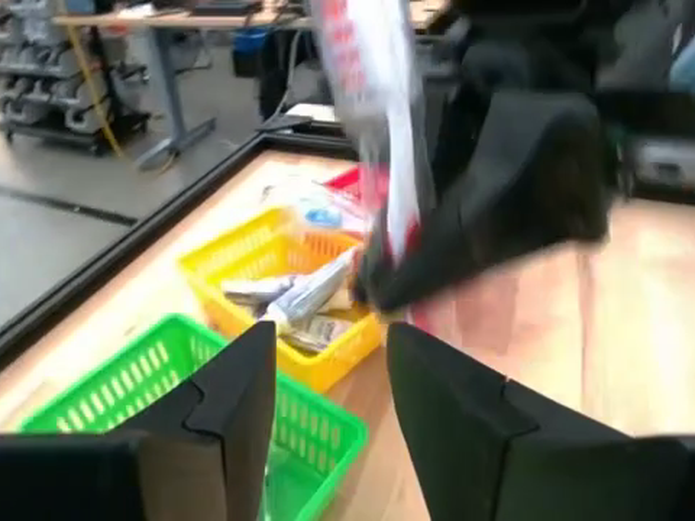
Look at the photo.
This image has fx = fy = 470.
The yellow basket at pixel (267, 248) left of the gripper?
Yes
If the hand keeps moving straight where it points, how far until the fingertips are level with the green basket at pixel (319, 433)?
Around 10.9 centimeters
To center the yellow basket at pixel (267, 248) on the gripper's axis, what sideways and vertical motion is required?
Left: 3.3 centimeters / down: 7.0 centimeters
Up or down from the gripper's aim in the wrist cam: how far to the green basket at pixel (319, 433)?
Down: 11.6 centimeters
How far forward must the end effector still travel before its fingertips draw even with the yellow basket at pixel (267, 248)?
Around 29.1 centimeters
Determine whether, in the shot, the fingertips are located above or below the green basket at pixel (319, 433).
Above
